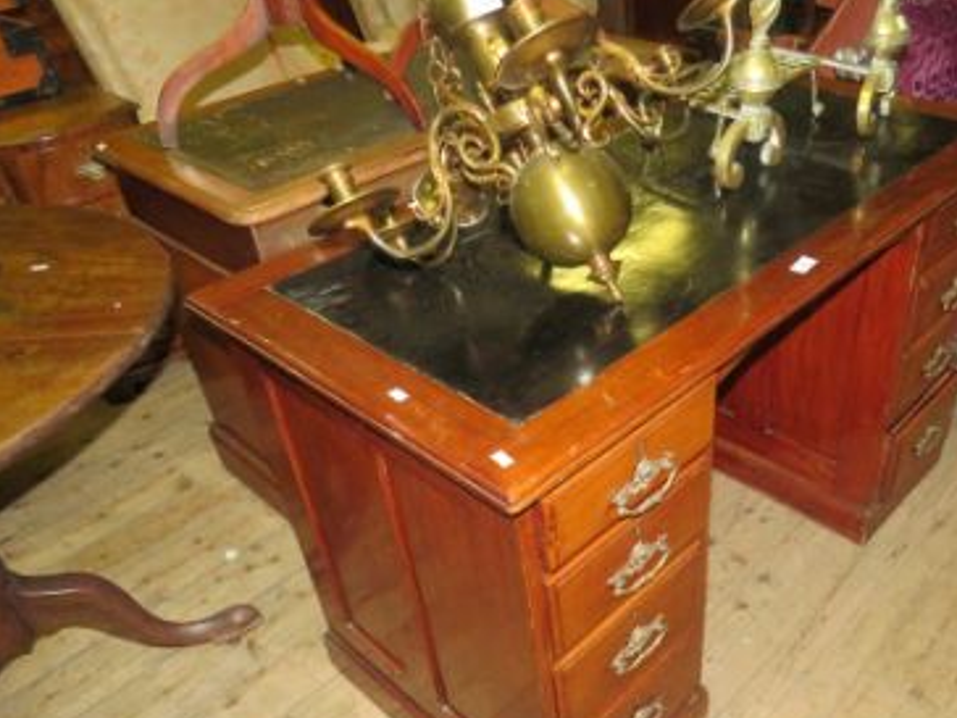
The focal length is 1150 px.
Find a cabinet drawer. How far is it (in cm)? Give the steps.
Pixel: (629, 558)
Opposite edges: (553, 629), (711, 466)
Span in pixels = √((711 - 553)² + (629 - 466)²) = 227 px
True span ≈ 34.8 cm
Distance = focal length × true span / span in pixels = 1150 × 34.8 / 227 = 176.3 cm
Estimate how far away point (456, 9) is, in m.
1.758
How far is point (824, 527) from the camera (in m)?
2.793
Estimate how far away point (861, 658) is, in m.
2.460
